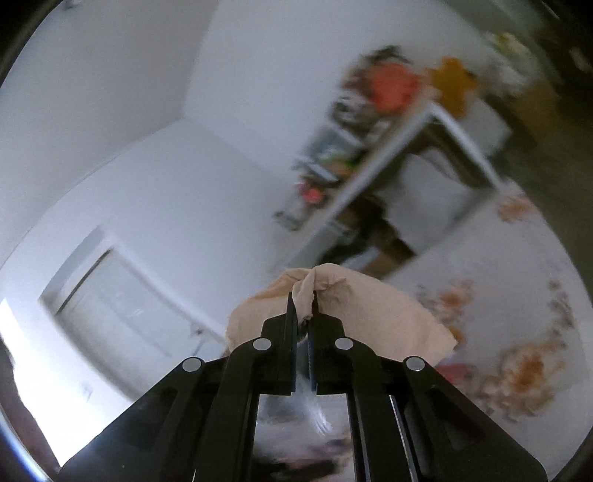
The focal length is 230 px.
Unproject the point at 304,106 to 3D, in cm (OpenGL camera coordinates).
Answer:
(3.0, 129.2, -183.1)

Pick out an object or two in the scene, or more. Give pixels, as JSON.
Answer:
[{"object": "shelf clutter", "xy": [374, 122]}]

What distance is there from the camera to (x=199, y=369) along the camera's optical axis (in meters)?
0.07

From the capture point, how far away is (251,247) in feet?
6.46

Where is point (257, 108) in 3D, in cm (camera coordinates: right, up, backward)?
(-44.6, 142.8, -202.8)

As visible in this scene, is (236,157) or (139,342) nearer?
(139,342)

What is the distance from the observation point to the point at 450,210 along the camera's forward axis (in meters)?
1.07

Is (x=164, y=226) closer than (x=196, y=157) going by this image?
Yes

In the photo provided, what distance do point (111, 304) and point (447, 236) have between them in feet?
6.76

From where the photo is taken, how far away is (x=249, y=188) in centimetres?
230.4

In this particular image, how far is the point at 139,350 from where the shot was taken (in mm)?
1243

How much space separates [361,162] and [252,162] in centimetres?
208.7

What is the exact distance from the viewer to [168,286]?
1.51 metres

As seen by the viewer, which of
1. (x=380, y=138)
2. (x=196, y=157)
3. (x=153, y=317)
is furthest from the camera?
(x=196, y=157)

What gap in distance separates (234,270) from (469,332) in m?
1.73

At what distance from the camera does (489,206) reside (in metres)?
0.38

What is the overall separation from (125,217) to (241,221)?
1.12 metres

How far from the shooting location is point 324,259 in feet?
4.68
